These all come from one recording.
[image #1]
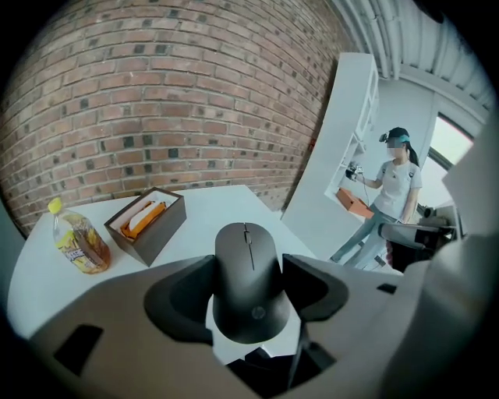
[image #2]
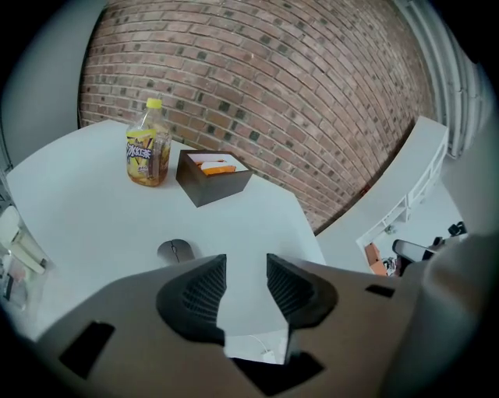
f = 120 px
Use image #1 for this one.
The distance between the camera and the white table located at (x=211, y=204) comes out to 48 cm.
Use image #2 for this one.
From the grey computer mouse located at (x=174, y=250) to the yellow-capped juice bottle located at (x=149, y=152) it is 20 cm.
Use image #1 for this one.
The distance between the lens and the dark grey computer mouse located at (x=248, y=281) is 8 cm.
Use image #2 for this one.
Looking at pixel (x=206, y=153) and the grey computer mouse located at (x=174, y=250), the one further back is pixel (x=206, y=153).
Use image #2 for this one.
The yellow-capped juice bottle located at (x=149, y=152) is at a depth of 19 cm.
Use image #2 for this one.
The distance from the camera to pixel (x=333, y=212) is 91 cm.
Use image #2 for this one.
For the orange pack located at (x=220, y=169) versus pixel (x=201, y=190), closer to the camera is pixel (x=201, y=190).
